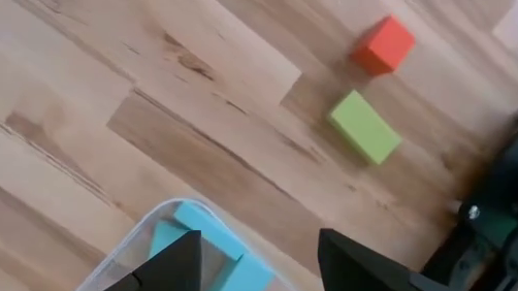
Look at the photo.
> Someone faces the lens and wants the red block at (x=381, y=52). Starting from the teal block at (x=190, y=215), which way should they reach, their left or right?
Left.
> If pixels are streamed from the bottom row upward, does the red block at (x=381, y=52) arrive after the lime green bar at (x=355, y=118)?
Yes.
> From which side should air be blown at the lime green bar to move it away from the photo's middle, right or left?
Left.
> If the teal block at (x=190, y=215) slides right in the image, does the sideways gap between it and the lime green bar get smaller?
Yes.
> Rotating the image by a half turn, which half holds the red block at (x=381, y=52), right or left?
Left.
